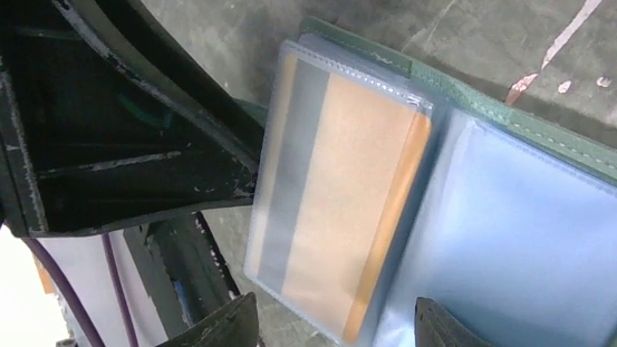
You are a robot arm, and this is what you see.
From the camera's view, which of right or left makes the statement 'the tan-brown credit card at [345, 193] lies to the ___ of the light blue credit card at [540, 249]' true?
left
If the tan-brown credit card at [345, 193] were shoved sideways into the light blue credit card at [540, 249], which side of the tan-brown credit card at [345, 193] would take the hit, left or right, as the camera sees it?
right
